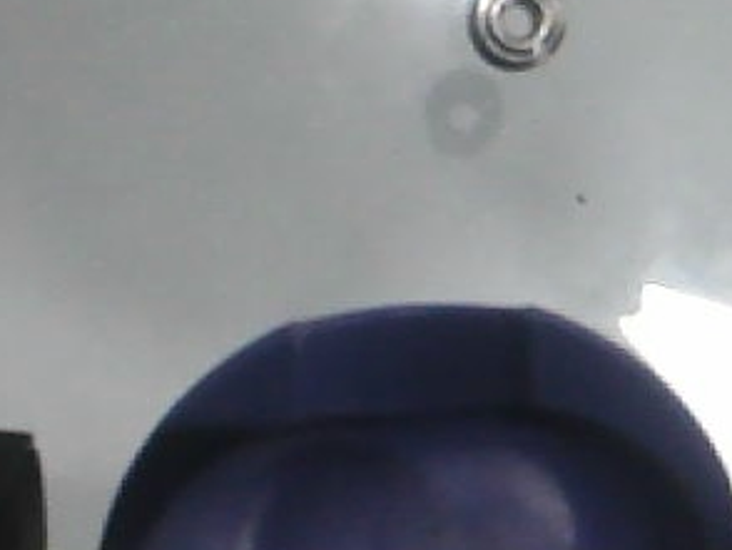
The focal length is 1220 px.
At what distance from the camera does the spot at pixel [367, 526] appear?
12.3 cm.
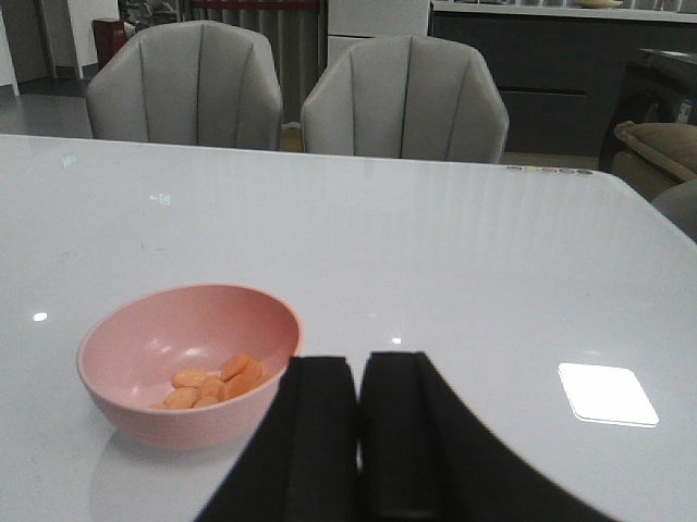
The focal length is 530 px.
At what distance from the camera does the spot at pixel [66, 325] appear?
44.4 cm.
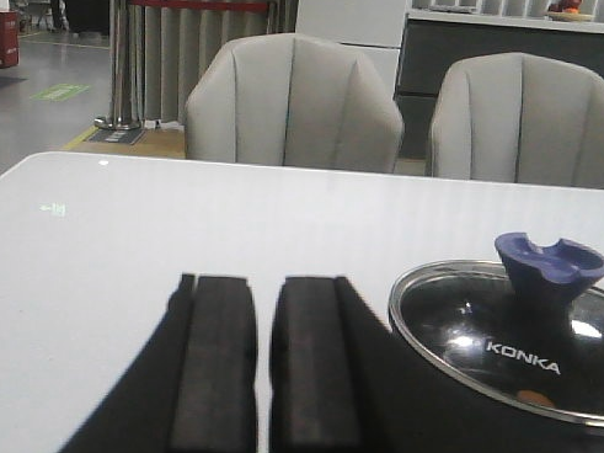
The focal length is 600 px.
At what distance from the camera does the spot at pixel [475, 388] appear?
31.9 cm.
